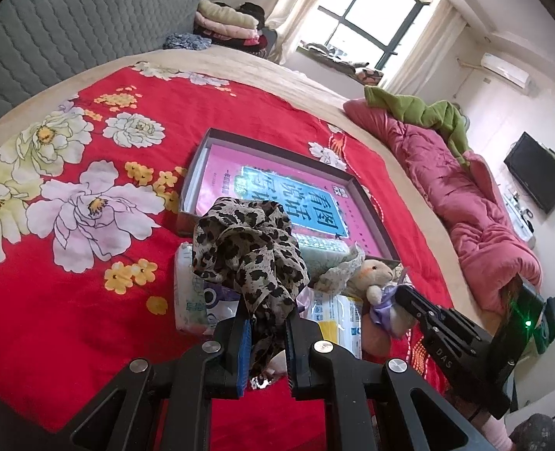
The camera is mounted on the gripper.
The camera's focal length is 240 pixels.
sensor-to-point (100, 76) distance: 40.2 cm.
sensor-to-point (286, 398) distance: 16.4 cm.
sensor-to-point (104, 210) distance: 19.1 cm.
